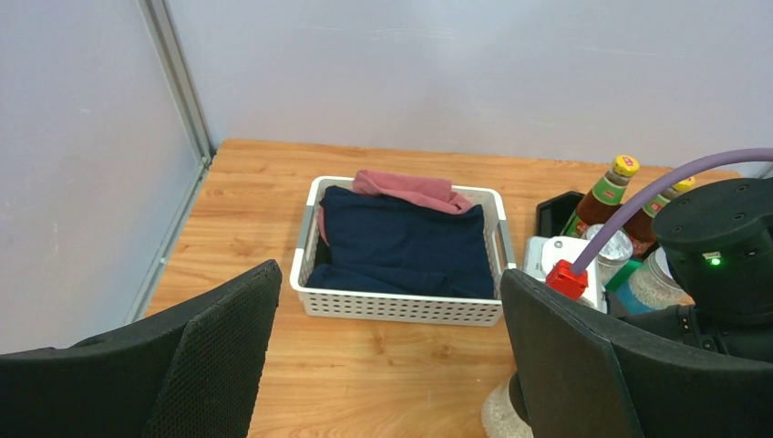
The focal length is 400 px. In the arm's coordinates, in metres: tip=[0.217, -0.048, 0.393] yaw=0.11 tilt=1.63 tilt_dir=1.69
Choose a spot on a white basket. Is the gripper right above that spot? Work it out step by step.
White basket: at (401, 307)
Spot straight below the gripper: below the picture
Gap right in the picture ≈ 0.031 m
Gap up in the picture ≈ 0.184 m
Picture right, in the arm's axes = (cos(yaw), sin(yaw)) = (cos(0.11), sin(0.11)) = (0.994, 0.110)
Picture up, in the arm's axes = (-sin(yaw), cos(yaw)) = (-0.110, 0.994)
Move = gap right · picture right + gap up · picture up = 0.031 · (0.994, 0.110) + 0.184 · (-0.110, 0.994) = (0.011, 0.186) m
Target = tip + move = (0.217, -0.048) + (0.011, 0.186) = (0.228, 0.138) m
Length of the move = √(0.011² + 0.186²) = 0.186 m
Lined up (within 0.02 m)? 0.186 ≥ 0.02, so no
